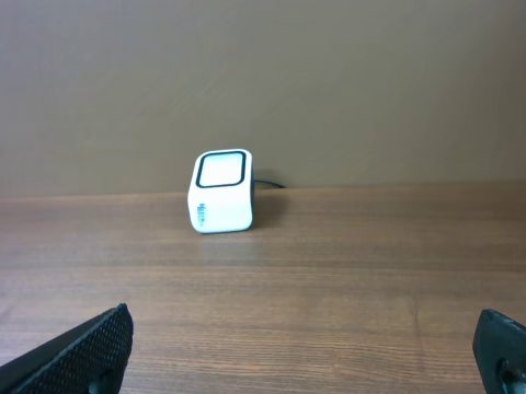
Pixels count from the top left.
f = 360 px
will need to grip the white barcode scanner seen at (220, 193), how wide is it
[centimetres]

Looks like 9.2cm.

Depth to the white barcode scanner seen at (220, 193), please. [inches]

Estimated at 19.8in.

